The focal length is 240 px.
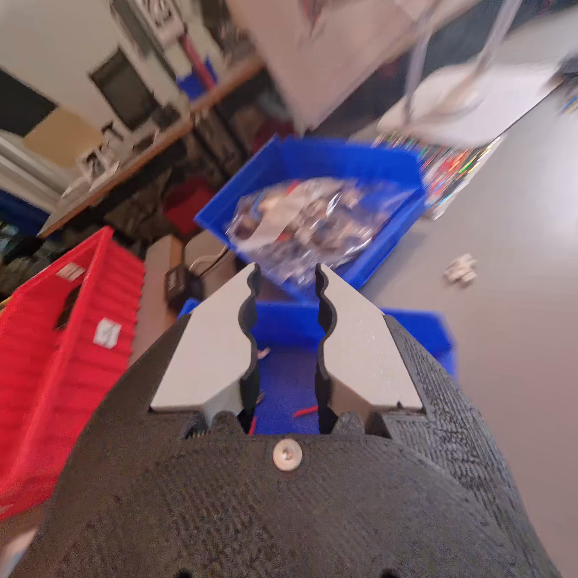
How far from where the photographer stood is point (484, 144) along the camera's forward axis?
0.356 meters

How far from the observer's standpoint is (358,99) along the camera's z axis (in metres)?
0.668

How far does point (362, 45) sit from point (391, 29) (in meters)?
0.034

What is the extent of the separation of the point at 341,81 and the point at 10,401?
2.293 ft

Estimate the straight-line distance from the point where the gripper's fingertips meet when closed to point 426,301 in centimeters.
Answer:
21.1

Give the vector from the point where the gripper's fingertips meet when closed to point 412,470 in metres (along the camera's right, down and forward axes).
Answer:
(0.024, 0.050, -0.105)

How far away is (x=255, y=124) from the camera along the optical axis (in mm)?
2012

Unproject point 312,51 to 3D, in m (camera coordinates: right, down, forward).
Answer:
(0.030, -0.307, 0.313)

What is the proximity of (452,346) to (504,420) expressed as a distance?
7.9 cm

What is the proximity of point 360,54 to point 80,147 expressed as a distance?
5.746 feet

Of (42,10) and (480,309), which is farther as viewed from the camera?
(42,10)

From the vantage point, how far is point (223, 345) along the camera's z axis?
8.1 centimetres

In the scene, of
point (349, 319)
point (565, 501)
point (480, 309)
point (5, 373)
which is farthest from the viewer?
point (5, 373)

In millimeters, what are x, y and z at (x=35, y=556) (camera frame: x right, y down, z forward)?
(-42, 45, 41)

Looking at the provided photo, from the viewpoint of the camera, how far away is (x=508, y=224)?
287mm

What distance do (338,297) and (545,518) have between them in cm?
23.8

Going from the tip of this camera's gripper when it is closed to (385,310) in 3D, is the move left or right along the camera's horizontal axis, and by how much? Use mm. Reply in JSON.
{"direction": "right", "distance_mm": 77}

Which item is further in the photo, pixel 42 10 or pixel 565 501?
pixel 42 10

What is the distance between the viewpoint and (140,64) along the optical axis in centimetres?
235.2

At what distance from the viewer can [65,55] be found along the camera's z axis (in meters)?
2.404

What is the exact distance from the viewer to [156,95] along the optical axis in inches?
99.65

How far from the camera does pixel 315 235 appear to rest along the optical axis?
31.3 centimetres

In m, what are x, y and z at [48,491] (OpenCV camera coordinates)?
(-0.278, 0.235, 0.281)

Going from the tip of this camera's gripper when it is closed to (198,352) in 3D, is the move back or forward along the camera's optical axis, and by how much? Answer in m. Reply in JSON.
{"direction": "back", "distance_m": 0.075}

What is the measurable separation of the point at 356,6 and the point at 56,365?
0.554 meters

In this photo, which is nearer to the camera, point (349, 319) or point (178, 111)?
point (349, 319)

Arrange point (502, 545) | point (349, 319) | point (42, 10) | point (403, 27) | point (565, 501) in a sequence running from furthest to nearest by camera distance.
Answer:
point (42, 10) → point (403, 27) → point (565, 501) → point (349, 319) → point (502, 545)
